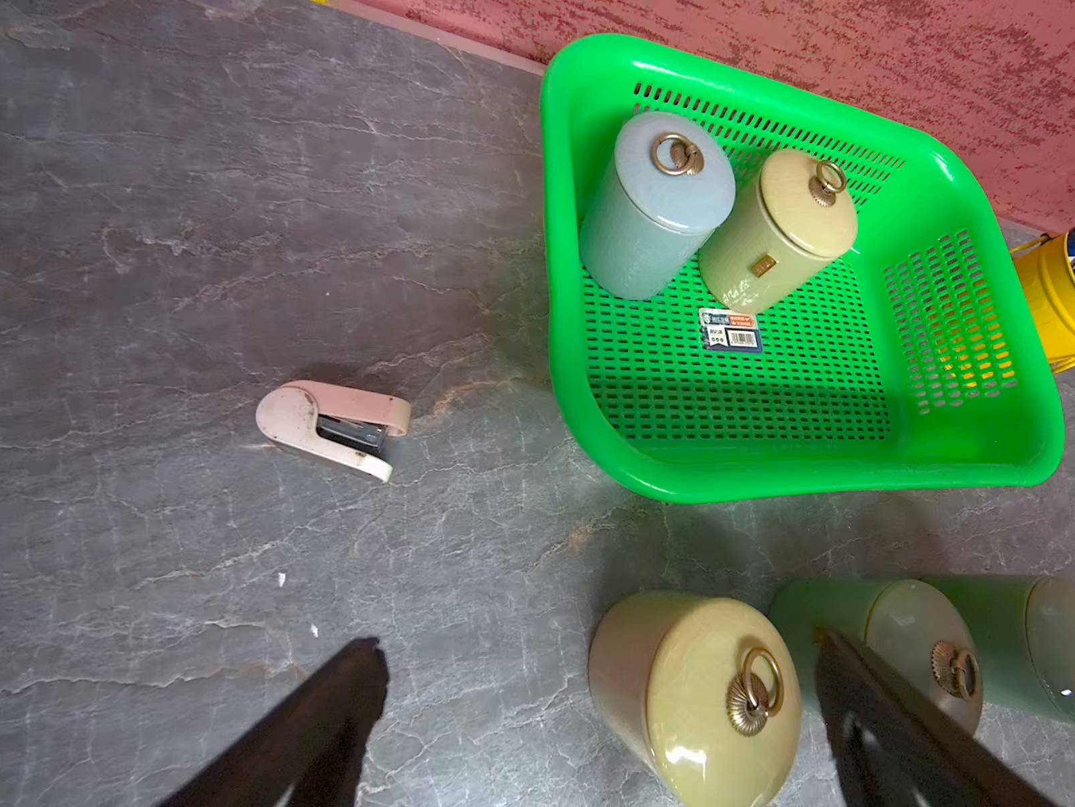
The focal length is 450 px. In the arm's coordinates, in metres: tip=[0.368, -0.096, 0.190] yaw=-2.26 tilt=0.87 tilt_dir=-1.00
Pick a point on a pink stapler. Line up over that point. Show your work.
Pink stapler: at (331, 426)
Spot straight below the gripper: (492, 606)
Offset right in the image ≈ -0.091 m
Offset up in the image ≈ 0.083 m
Image right, in the arm's axes = (cos(yaw), sin(yaw)) = (cos(-2.26), sin(-2.26)) = (-0.636, -0.772)
Image up, in the arm's axes = (-sin(yaw), cos(yaw)) = (0.772, -0.636)
Move = offset right * image right + offset up * image up = -0.091 * (-0.636, -0.772) + 0.083 * (0.772, -0.636) = (0.122, 0.017) m
Target = tip + move = (0.368, -0.096) + (0.122, 0.017) = (0.490, -0.079) m
Length of the move = sqrt(0.122^2 + 0.017^2) = 0.123 m
Lined up to begin with (within 0.02 m)? 0.123 >= 0.02, so no
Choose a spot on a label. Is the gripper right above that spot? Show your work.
Label: at (729, 328)
Spot straight below the gripper: (492, 606)
Offset right in the image ≈ 0.171 m
Offset up in the image ≈ 0.190 m
Image right, in the arm's axes = (cos(yaw), sin(yaw)) = (cos(-2.26), sin(-2.26)) = (-0.636, -0.772)
Image up, in the arm's axes = (-sin(yaw), cos(yaw)) = (0.772, -0.636)
Move = offset right * image right + offset up * image up = 0.171 * (-0.636, -0.772) + 0.190 * (0.772, -0.636) = (0.038, -0.253) m
Target = tip + move = (0.368, -0.096) + (0.038, -0.253) = (0.406, -0.349) m
Length of the move = sqrt(0.038^2 + (-0.253)^2) = 0.256 m
Lined up (within 0.02 m)? 0.256 >= 0.02, so no
